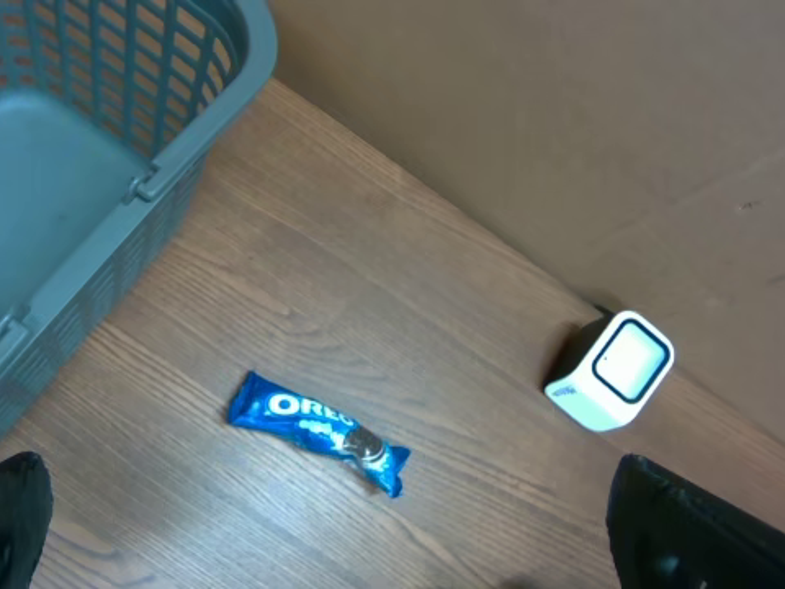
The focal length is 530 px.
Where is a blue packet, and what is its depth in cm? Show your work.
Location: (272, 409)
Endpoints: (236, 395), (400, 470)
Apparent span = sqrt((400 - 236)^2 + (470 - 395)^2) = 180 px
True span ≈ 17.9 cm
Distance = focal length * true span / apparent span = 530 * 17.9 / 180 = 52.7 cm
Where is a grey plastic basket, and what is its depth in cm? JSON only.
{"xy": [13, 123], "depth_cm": 54.8}
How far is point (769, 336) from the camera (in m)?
0.61
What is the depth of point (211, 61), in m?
0.39
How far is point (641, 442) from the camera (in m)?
0.68
